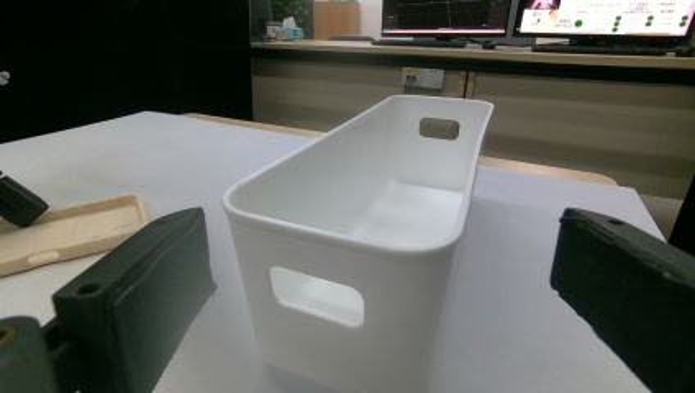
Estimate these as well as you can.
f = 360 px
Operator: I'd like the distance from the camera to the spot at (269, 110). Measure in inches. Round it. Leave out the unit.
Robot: 73
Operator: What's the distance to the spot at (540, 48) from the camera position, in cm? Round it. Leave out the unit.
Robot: 143
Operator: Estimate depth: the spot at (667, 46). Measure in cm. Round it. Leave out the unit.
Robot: 135
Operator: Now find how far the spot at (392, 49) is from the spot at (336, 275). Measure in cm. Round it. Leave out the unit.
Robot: 138
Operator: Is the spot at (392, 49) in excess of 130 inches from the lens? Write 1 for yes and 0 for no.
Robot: 0
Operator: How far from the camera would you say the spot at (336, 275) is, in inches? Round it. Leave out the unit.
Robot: 5
